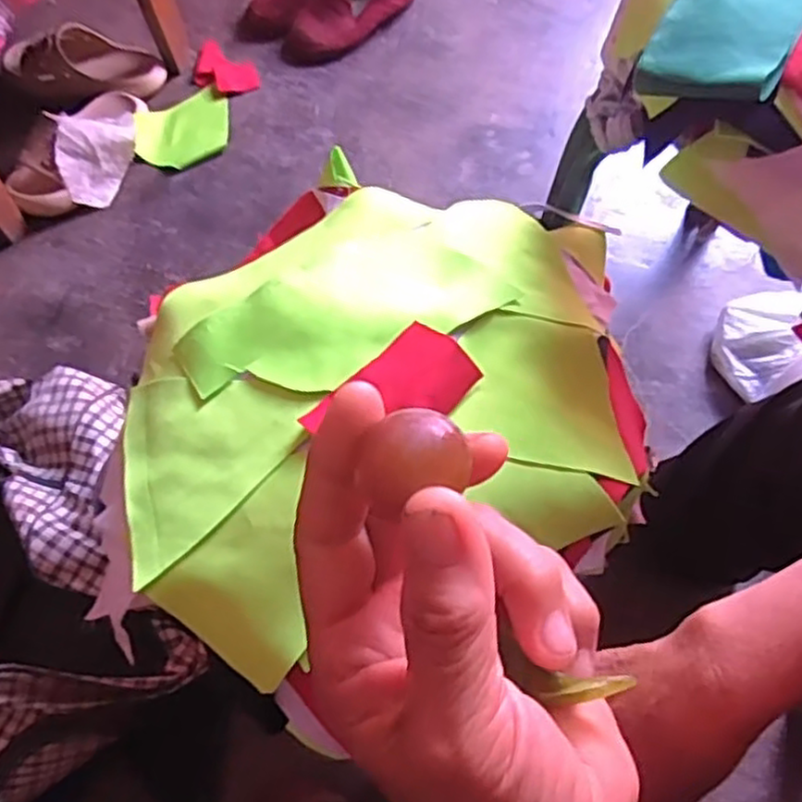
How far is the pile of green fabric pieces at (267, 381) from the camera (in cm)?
47.7
